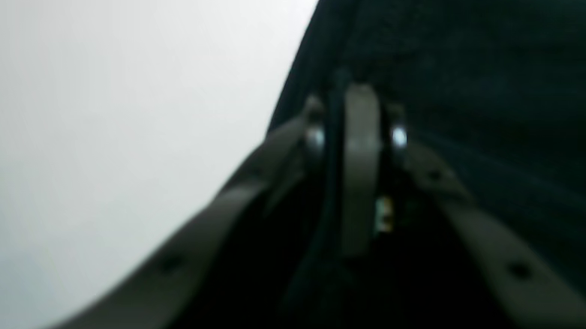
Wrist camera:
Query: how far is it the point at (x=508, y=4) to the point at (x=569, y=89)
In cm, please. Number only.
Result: 4.0
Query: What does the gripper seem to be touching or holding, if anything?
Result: Apparently some dark fabric
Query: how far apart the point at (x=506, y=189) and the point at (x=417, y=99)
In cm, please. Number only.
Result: 4.9
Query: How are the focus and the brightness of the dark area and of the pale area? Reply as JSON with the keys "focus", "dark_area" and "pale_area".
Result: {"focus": "blurry", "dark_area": "very dark, with little detail", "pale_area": "bright"}
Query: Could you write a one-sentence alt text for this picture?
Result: A blurry close-up of dark fabric bunched up against a plain pale surface.
